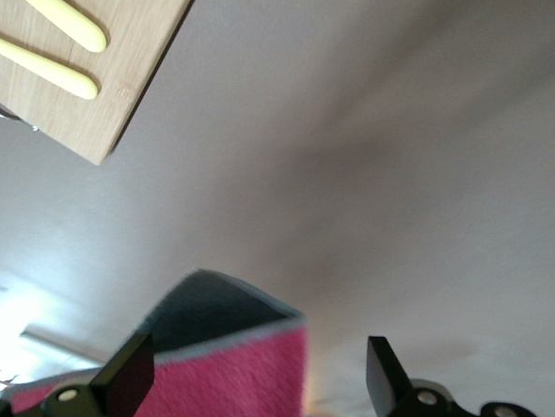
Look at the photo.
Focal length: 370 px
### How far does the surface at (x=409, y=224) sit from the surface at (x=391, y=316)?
0.181 metres

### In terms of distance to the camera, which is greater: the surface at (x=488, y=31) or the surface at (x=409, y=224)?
The surface at (x=409, y=224)

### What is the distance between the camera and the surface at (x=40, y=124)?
0.346 metres

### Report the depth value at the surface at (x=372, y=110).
0.280 metres

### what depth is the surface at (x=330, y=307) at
0.496 metres

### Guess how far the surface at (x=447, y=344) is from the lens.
0.502 metres

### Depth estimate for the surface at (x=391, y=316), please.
0.481 metres

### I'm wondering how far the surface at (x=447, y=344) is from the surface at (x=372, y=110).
0.386 metres

